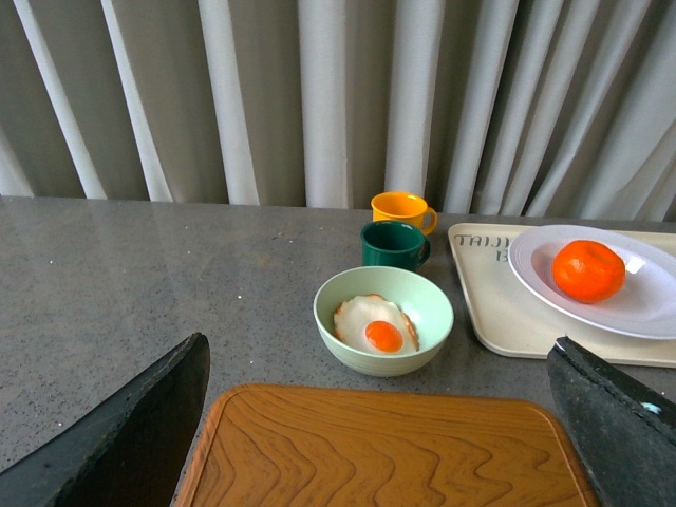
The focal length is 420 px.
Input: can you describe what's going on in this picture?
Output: a speckled grey tabletop sits in front of pale grey curtains, with a few mugs, a bowl holding a fried egg, and a cream tray carrying a white plate with an orange fruit on it. a wood-grain board is at the front, and dark gripper fingers come in from both sides.
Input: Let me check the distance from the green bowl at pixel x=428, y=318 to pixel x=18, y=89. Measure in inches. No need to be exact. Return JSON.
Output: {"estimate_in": 28}
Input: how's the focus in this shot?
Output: mostly sharp and clear
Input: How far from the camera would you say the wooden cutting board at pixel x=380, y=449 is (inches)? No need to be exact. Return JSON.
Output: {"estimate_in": 13}
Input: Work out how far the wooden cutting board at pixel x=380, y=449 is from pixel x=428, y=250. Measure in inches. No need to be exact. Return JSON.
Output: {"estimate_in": 11}
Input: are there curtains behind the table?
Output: yes, pale grey curtains hang behind it.
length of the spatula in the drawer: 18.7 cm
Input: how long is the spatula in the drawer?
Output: the spatula in the drawer is 18.7 cm long.
